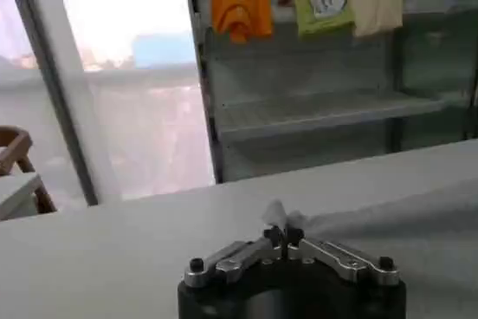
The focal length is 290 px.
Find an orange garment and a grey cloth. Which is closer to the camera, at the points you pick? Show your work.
Orange garment: pixel (242, 16), depth: about 84.6 cm
Grey cloth: pixel (459, 232), depth: about 29.9 cm
Compare the depths: 29.9 < 84.6
Answer: grey cloth
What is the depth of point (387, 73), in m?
1.433
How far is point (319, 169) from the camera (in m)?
0.476
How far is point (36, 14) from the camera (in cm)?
126.1
